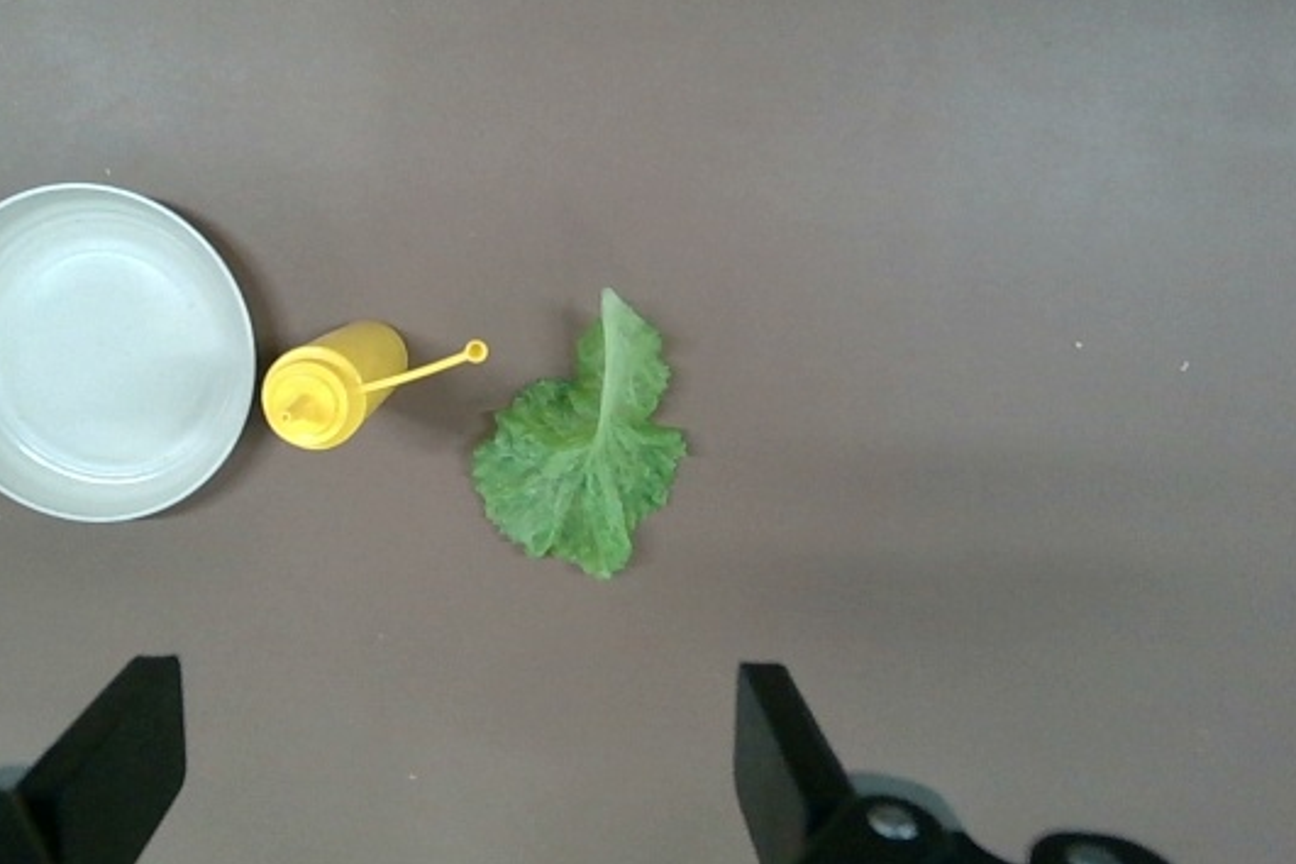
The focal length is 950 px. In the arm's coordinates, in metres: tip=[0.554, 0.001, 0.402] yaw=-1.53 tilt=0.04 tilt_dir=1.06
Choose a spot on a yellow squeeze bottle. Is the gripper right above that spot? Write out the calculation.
Yellow squeeze bottle: at (335, 386)
Spot straight below the gripper: (526, 375)
Error right in the image ~ -0.079 m
Error up in the image ~ 0.015 m
Image right, in the arm's axes = (cos(yaw), sin(yaw)) = (cos(-1.53), sin(-1.53)) = (0.041, -0.999)
Image up, in the arm's axes = (-sin(yaw), cos(yaw)) = (0.999, 0.041)
Move = error right * image right + error up * image up = -0.079 * (0.041, -0.999) + 0.015 * (0.999, 0.041) = (0.012, 0.080) m
New position = tip + move = (0.554, 0.001) + (0.012, 0.080) = (0.566, 0.081) m
Distance to move = sqrt(0.012**2 + 0.080**2) = 0.081 m
Lined up (within 0.02 m)? 0.081 >= 0.02, so no
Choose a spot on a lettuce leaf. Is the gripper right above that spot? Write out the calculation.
Lettuce leaf: at (586, 447)
Spot straight below the gripper: (526, 375)
Error right in the image ~ 0.035 m
Error up in the image ~ -0.038 m
Image right, in the arm's axes = (cos(yaw), sin(yaw)) = (cos(-1.53), sin(-1.53)) = (0.041, -0.999)
Image up, in the arm's axes = (-sin(yaw), cos(yaw)) = (0.999, 0.041)
Move = error right * image right + error up * image up = 0.035 * (0.041, -0.999) + (-0.038) * (0.999, 0.041) = (-0.037, -0.037) m
New position = tip + move = (0.554, 0.001) + (-0.037, -0.037) = (0.517, -0.036) m
Distance to move = sqrt((-0.037)**2 + (-0.037)**2) = 0.052 m
Lined up (within 0.02 m)? 0.052 >= 0.02, so no
